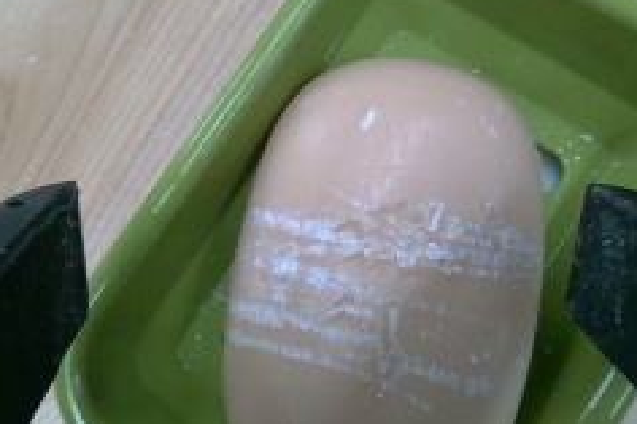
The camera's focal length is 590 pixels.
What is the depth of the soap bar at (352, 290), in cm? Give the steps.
Actual size: about 5.5 cm
Edge pixels: (229, 275), (535, 313)
Size in pixels = sqrt((535 - 229)^2 + (313 - 275)^2) = 308 px
Distance = focal length * actual size / size in pixels = 590 * 5.5 / 308 = 10.5 cm
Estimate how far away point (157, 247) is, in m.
0.121
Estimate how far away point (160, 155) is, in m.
0.153
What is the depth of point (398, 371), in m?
0.101
